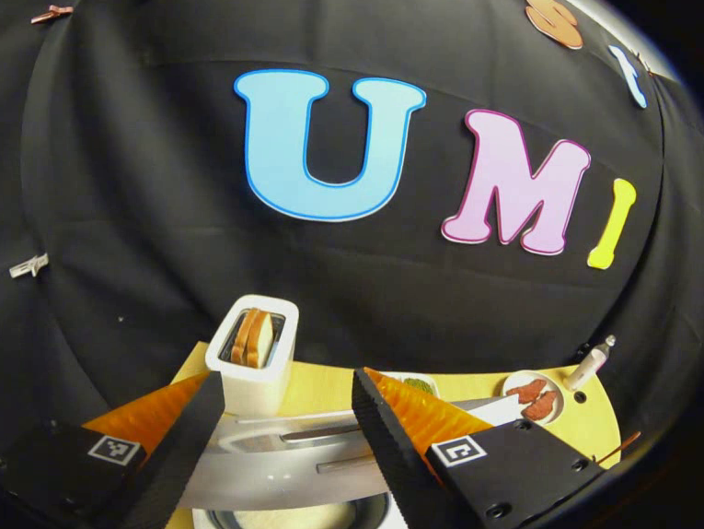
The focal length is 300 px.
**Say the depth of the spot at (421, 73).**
0.404 meters

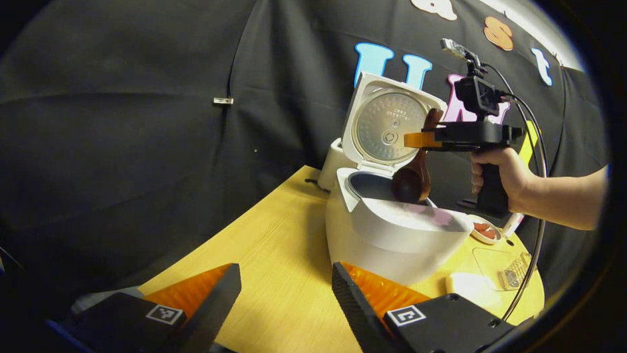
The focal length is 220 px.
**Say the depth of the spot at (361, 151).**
0.527 meters

